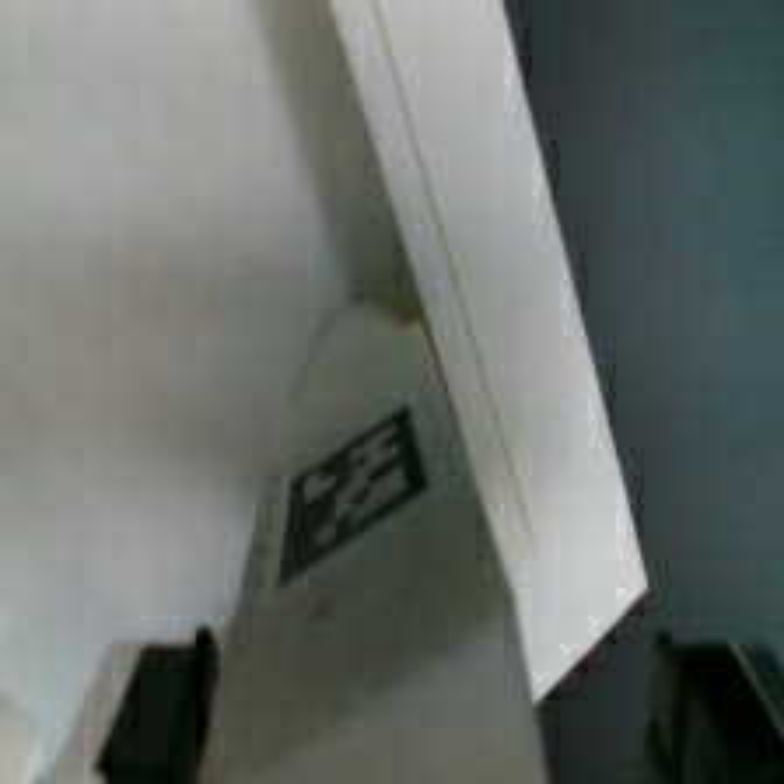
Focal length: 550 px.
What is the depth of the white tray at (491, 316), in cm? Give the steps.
Real size ~ 2.8 cm
Opposite edges: (439, 350), (580, 309)
Size in pixels = sqrt((580 - 439)**2 + (350 - 309)**2) = 147 px
Depth = focal length * real size / size in pixels = 550 * 2.8 / 147 = 10.5 cm
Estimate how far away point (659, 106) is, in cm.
13.5
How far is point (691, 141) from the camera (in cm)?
13.7
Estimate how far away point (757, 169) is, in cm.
13.9
